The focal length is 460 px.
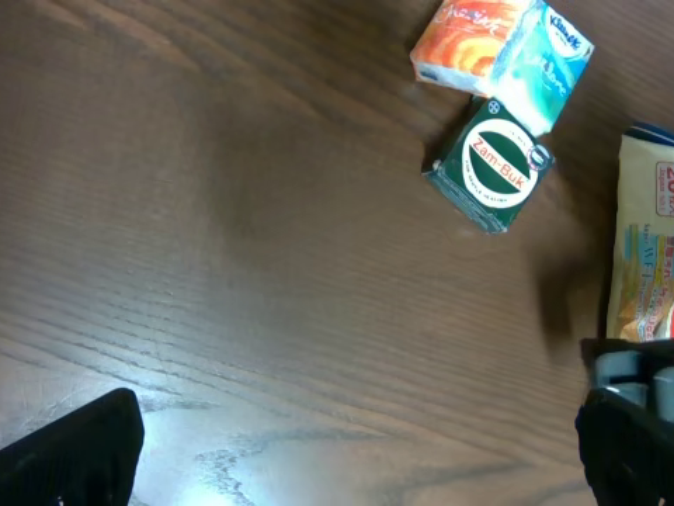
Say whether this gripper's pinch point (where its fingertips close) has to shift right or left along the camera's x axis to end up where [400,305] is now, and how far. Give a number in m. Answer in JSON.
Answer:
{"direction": "right", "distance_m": 0.038}

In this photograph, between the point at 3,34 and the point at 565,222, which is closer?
the point at 3,34

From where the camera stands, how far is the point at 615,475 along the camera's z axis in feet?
0.264

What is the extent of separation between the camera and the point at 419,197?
296 mm

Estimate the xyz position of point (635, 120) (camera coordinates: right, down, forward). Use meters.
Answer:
(0.228, -0.102, 0.337)

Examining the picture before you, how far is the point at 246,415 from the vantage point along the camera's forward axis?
271 millimetres

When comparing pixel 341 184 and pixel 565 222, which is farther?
pixel 565 222

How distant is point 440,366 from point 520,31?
21.3 cm

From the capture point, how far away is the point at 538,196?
1.040 feet

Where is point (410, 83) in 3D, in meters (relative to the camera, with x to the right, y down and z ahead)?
(0.048, -0.110, 0.294)

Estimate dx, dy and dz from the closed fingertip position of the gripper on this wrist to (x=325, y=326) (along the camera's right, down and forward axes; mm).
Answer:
(-10, 11, 187)

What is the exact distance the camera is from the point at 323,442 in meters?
0.282

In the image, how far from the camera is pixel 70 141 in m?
0.249

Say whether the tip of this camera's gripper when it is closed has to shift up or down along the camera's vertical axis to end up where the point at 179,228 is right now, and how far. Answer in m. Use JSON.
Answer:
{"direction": "up", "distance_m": 0.048}

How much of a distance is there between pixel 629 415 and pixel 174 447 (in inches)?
9.79

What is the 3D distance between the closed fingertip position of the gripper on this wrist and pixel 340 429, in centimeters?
20.4

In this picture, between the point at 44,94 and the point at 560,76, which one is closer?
the point at 44,94

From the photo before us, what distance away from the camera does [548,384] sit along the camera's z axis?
32.0cm

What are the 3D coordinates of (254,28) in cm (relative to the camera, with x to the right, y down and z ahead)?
(-4.8, -13.3, 27.1)

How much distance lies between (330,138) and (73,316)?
6.94 inches

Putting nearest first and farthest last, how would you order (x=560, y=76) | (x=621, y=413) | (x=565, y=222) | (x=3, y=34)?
1. (x=621, y=413)
2. (x=3, y=34)
3. (x=560, y=76)
4. (x=565, y=222)

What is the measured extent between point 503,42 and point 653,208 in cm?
16.7

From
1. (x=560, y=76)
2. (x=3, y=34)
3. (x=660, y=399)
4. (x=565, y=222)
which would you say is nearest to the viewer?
(x=660, y=399)

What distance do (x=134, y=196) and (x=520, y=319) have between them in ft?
0.852

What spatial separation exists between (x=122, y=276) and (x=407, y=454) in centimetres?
20.7

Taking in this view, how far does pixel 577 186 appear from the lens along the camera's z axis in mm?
325

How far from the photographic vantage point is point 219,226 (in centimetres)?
26.7
